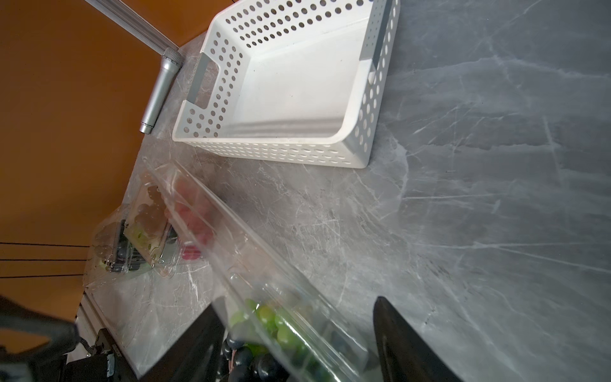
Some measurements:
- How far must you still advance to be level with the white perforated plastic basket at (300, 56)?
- Still 12.7 in.
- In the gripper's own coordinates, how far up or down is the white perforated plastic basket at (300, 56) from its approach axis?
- You'd move 4.2 in up.
